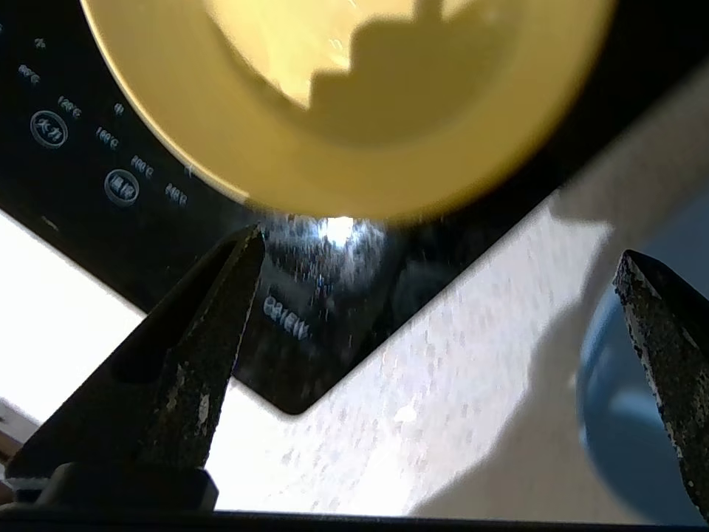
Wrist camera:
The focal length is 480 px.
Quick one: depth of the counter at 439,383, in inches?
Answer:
8.2
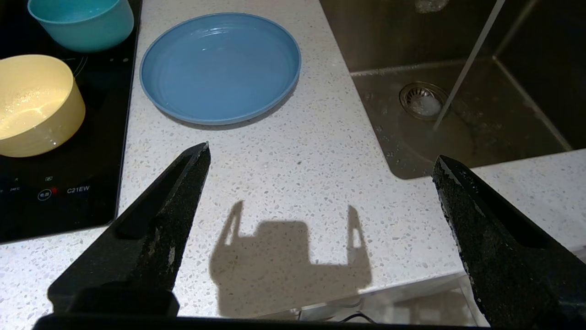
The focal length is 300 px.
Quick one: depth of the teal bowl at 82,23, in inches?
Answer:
14.4
